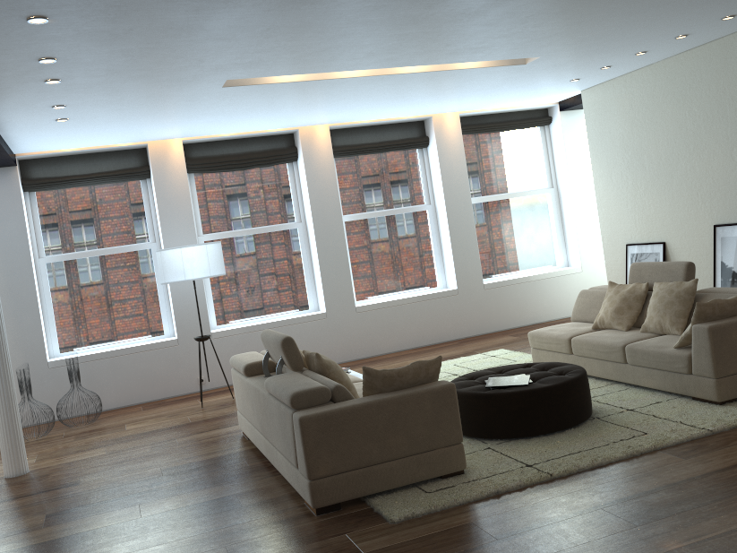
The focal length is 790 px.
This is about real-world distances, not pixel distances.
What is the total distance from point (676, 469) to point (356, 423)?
183 centimetres

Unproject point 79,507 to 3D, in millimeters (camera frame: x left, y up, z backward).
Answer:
(1983, -1582, -5536)

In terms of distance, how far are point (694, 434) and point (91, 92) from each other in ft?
16.6

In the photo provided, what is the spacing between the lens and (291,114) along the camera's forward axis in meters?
8.70

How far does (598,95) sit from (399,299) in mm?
3593

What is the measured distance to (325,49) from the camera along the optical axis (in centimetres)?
597

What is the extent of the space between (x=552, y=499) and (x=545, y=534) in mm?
467

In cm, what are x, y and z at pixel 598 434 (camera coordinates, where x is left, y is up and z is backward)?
(-154, -105, -533)

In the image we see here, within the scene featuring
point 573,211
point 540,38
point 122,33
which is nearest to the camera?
point 122,33

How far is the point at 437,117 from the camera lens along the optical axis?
34.5 ft

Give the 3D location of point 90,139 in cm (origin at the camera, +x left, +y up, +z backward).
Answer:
(296, 146, -847)

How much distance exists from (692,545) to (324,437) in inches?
79.9

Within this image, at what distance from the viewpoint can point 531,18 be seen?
5.90 m

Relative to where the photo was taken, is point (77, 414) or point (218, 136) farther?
point (218, 136)

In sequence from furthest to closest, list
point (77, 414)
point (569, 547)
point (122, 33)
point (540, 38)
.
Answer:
point (77, 414) → point (540, 38) → point (122, 33) → point (569, 547)

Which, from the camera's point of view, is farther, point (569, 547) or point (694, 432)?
point (694, 432)

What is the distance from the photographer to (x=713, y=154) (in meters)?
8.14

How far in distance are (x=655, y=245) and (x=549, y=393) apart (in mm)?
4461

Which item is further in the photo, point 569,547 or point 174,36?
point 174,36

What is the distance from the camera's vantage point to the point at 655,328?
664cm

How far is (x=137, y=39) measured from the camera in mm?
5010

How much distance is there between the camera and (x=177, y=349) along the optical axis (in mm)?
9470

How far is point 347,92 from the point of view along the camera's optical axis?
7.88 m
